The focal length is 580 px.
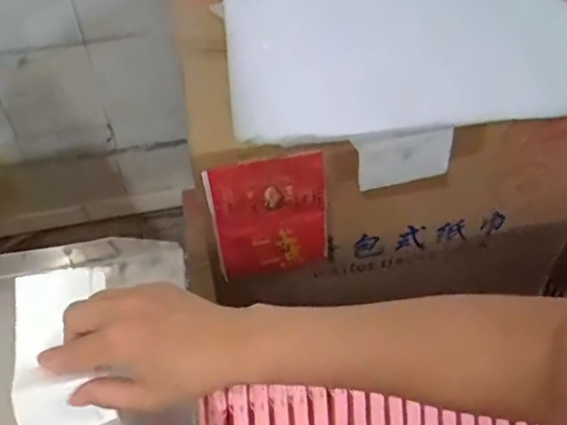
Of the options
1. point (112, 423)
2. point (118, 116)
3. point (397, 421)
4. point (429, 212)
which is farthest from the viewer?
point (118, 116)

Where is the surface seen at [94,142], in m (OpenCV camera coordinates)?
(-0.320, -0.118, 0.980)

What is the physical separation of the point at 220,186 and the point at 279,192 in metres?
0.062

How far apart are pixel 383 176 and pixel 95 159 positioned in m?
0.573

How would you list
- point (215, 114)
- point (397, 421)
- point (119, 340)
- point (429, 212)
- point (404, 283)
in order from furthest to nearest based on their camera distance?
1. point (404, 283)
2. point (429, 212)
3. point (215, 114)
4. point (397, 421)
5. point (119, 340)

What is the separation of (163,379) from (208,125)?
0.284m

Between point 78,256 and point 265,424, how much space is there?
0.239m

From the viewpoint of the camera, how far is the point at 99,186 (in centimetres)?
104.7

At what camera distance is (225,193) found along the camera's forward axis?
0.601m

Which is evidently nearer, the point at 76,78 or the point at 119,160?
the point at 76,78

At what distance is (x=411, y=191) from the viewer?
682 mm

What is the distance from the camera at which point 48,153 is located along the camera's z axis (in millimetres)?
970

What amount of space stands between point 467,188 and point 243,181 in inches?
10.74

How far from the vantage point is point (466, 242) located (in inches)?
29.97

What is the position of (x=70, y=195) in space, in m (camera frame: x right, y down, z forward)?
(-0.383, -0.031, 1.040)

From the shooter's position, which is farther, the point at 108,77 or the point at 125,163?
the point at 125,163

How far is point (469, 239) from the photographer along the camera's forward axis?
756 mm

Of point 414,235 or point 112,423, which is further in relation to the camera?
point 414,235

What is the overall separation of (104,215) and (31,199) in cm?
13.0

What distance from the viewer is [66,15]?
2.687 feet

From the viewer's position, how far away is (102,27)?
836 mm

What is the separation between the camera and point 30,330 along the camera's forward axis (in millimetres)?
433

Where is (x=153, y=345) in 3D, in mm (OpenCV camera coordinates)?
(-84, 86, 375)
